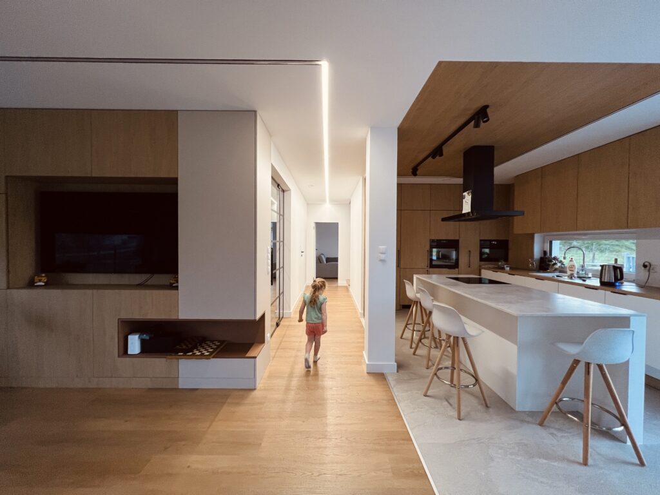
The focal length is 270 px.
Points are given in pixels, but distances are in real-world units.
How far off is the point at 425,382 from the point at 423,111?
2697mm

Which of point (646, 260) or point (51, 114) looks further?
point (646, 260)

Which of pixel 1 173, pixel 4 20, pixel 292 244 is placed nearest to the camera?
pixel 4 20

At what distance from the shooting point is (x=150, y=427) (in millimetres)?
2072

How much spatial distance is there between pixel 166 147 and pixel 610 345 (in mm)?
3825

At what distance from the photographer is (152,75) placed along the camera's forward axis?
81.0 inches

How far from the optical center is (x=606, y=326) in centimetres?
215

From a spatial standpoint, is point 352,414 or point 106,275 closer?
point 352,414

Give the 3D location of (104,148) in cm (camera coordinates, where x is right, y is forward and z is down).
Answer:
(-215, 257, -94)

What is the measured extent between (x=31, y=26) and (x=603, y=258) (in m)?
6.77

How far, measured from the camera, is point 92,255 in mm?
2818

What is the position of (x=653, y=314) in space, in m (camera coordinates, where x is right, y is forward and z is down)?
(3.19, 2.66, 0.66)

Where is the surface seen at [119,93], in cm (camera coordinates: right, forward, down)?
(-180, 231, -132)

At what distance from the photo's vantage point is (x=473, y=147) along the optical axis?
368cm

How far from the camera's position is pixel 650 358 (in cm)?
269

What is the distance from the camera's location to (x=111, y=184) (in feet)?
9.70

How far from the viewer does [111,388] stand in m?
2.62

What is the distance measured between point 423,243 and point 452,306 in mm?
2535

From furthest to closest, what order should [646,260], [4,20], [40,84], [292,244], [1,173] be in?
[292,244], [646,260], [1,173], [40,84], [4,20]

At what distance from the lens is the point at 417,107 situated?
8.40ft

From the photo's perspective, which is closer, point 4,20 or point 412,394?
point 4,20

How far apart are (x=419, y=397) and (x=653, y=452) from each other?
1517 millimetres

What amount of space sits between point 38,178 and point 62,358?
1.78 metres
